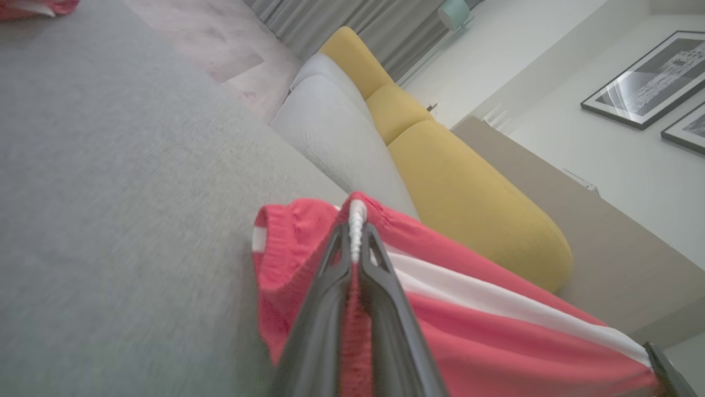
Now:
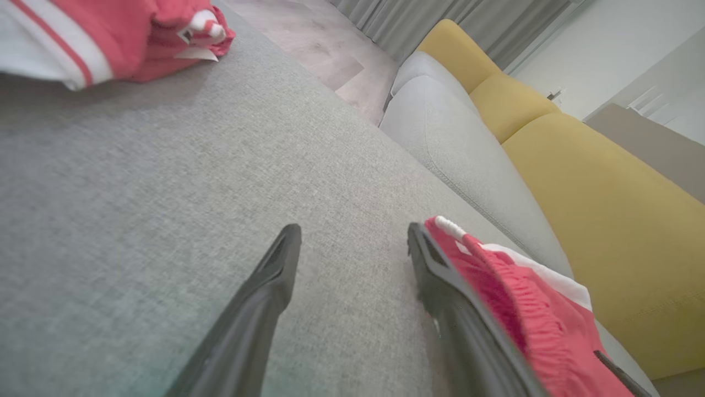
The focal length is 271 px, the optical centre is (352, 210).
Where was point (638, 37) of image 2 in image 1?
[492, 65]
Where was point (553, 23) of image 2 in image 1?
[435, 45]
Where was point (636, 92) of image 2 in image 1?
[489, 108]
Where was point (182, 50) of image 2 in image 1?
[14, 1]
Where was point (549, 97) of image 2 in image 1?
[429, 108]
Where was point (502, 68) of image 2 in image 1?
[396, 78]
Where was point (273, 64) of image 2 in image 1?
[124, 29]
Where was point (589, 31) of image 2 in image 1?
[460, 55]
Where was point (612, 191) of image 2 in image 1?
[461, 181]
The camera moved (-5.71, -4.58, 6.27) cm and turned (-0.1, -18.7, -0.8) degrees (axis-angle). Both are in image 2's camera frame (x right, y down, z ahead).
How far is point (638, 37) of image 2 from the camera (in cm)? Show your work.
Match in image 1: (492, 65)
Lens distortion: too large to triangulate
Depth ≈ 151.2 cm
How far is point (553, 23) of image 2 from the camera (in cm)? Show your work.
Match in image 1: (435, 45)
Lens distortion: too large to triangulate
Depth ≈ 266.0 cm
